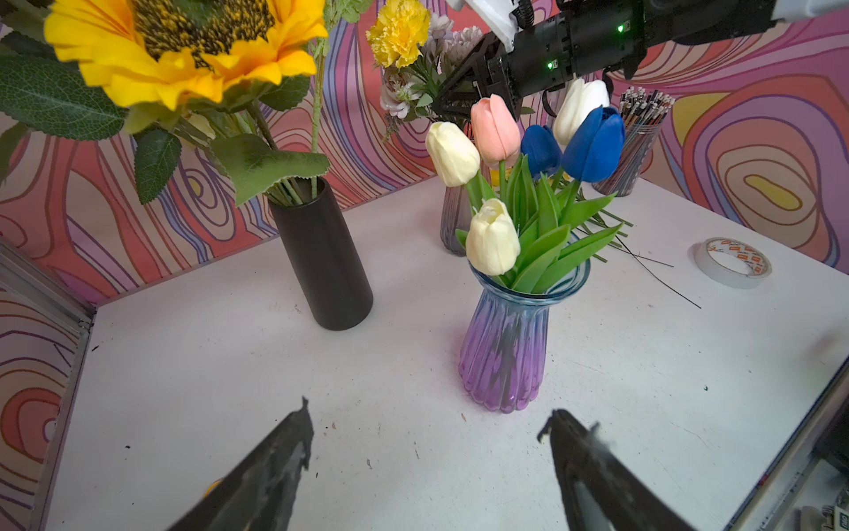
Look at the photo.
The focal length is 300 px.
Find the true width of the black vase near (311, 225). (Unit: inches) ~3.2 inches
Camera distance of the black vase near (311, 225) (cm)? ~34.3 centimeters
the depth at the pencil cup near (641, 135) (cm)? ~57.1 centimeters
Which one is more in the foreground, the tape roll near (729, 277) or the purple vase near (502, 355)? The purple vase
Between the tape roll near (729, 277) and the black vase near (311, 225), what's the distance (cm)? ~63.5 centimeters
